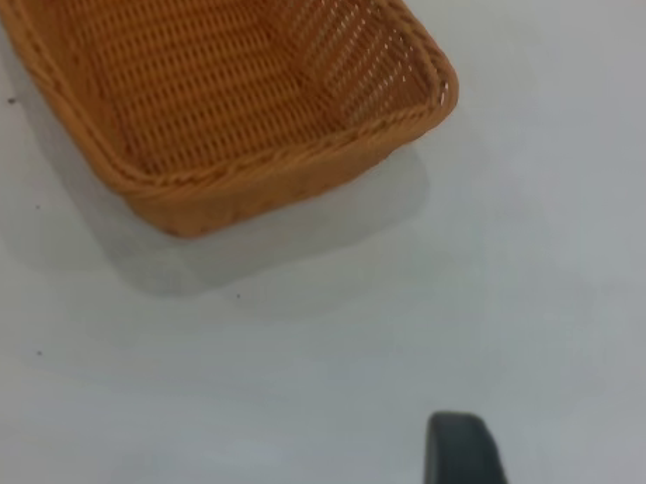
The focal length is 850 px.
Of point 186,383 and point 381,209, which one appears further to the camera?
point 381,209

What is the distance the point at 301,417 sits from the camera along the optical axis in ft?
1.458

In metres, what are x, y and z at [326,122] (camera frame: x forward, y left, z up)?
(0.540, -0.002, 0.075)

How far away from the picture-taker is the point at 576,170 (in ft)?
1.837

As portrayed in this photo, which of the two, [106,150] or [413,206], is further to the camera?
[413,206]

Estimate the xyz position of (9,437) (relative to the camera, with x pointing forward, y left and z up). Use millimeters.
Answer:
(416, 155, -97)

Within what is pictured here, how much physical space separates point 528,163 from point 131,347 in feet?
0.913

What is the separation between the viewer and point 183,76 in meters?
0.541

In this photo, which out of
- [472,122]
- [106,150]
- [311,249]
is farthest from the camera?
[472,122]

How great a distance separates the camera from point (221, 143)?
0.520m

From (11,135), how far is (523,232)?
31.4cm

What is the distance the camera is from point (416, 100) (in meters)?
0.475

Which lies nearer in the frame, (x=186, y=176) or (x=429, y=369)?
(x=186, y=176)

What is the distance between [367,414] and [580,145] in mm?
244

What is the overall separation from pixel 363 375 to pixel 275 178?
0.119m

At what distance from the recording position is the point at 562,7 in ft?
2.097

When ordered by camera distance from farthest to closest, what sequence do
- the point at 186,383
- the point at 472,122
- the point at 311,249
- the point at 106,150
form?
the point at 472,122 → the point at 311,249 → the point at 186,383 → the point at 106,150

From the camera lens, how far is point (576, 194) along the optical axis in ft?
1.805

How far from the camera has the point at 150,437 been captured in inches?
16.79

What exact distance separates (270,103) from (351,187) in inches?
3.01

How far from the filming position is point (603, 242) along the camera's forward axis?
53.4 cm

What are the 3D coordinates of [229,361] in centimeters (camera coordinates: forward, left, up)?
(45.4, 5.0, -6.4)

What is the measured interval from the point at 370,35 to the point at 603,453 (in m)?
0.266
